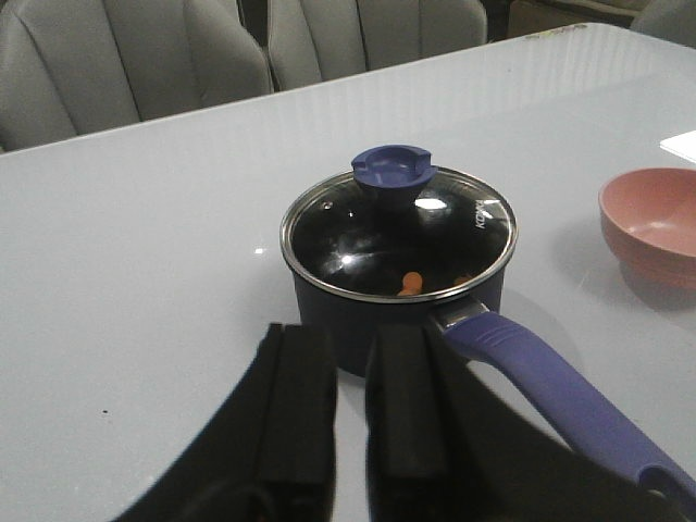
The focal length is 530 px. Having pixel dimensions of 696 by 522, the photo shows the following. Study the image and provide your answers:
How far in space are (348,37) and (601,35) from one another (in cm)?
51.1

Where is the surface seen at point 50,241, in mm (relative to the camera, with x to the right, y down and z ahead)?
(-318, 5, 573)

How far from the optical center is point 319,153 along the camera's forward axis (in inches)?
27.41

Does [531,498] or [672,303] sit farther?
[672,303]

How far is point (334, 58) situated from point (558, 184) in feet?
2.38

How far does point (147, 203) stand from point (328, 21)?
2.307 feet

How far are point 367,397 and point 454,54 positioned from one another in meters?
0.95

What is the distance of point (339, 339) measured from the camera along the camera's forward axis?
37.8 cm

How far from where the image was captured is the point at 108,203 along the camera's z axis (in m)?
0.63

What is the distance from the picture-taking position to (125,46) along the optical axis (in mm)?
1036

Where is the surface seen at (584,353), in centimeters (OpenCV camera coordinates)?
(17.4, 8.6, 39.6)

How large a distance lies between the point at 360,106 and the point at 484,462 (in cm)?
77.6

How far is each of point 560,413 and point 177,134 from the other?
2.200 ft

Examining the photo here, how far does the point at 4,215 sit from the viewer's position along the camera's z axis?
62.5cm

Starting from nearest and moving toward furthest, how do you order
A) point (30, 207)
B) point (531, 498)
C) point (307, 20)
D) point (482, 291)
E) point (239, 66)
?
point (531, 498)
point (482, 291)
point (30, 207)
point (239, 66)
point (307, 20)

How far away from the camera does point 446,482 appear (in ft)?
0.26

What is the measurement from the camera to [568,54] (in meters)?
0.92

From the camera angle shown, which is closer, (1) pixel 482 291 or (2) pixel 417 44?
(1) pixel 482 291

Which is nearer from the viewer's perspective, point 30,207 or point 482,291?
point 482,291

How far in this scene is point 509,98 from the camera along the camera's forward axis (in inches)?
31.05

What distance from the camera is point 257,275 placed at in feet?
1.64

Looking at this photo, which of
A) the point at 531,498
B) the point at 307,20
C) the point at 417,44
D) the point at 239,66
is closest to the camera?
the point at 531,498

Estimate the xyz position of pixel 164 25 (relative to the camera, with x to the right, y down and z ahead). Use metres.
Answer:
(-0.353, -0.405, 1.030)
